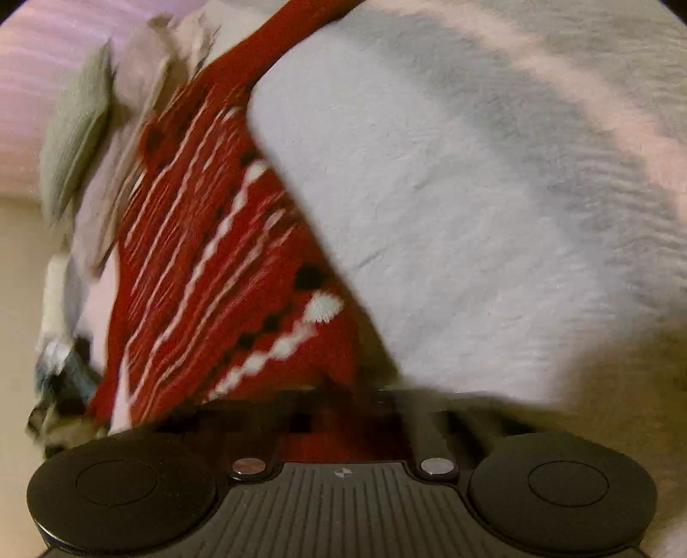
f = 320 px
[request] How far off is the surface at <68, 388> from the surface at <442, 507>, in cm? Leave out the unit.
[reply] 113.2
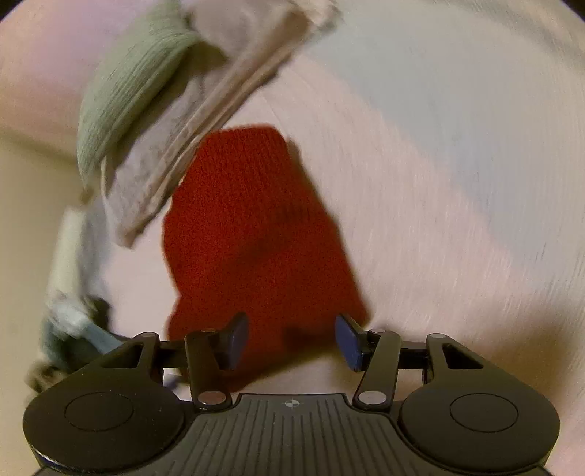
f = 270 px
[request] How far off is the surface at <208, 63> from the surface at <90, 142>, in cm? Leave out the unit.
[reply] 32.3
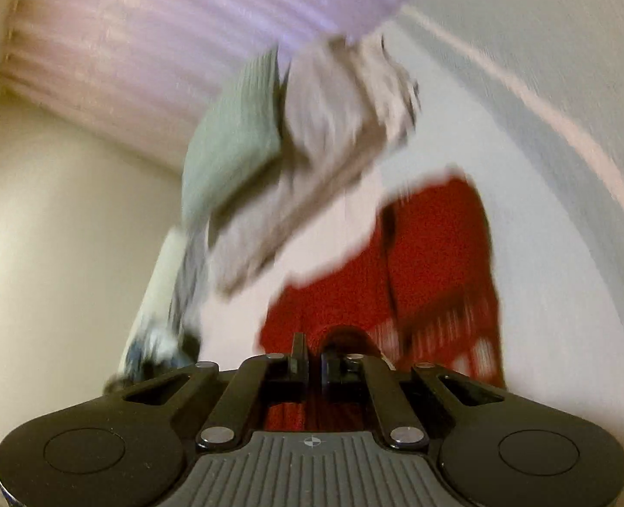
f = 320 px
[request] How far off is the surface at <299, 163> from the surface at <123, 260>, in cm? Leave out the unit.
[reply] 145.7
